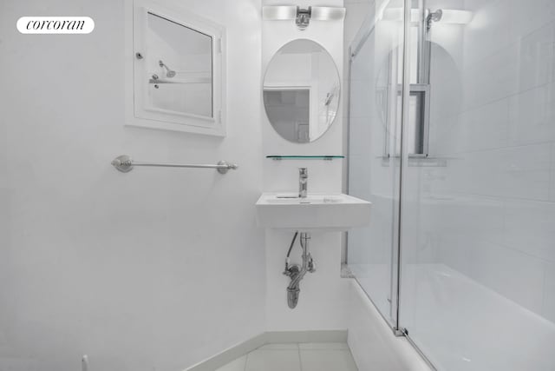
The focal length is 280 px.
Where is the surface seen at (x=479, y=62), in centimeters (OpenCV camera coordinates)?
(62, -37, 85)

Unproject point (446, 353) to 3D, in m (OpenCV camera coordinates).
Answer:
(0.49, 0.48, 0.80)

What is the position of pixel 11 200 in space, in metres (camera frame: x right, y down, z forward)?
(-0.86, 0.05, 0.90)

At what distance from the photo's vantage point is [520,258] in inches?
31.7

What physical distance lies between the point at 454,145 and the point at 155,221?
115 centimetres

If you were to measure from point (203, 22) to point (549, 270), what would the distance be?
5.04 feet

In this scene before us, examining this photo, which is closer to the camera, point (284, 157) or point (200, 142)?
point (200, 142)

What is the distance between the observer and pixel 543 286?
771 millimetres

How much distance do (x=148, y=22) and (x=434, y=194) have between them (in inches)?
49.1

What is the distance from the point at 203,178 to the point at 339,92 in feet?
3.07

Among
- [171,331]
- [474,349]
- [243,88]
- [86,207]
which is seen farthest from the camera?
[243,88]

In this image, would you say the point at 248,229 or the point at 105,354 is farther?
the point at 248,229

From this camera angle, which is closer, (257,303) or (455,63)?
(455,63)

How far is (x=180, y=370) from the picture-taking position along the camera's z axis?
49.2 inches

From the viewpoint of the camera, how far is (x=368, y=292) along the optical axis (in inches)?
54.2

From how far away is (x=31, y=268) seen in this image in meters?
0.93

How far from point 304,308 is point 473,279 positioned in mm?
958

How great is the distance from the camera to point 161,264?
118 cm

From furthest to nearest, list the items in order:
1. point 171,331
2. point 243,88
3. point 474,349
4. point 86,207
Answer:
point 243,88, point 171,331, point 86,207, point 474,349

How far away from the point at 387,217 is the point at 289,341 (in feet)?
3.08

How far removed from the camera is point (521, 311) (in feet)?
2.72

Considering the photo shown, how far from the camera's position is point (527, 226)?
0.77 meters

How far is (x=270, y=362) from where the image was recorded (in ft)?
4.70
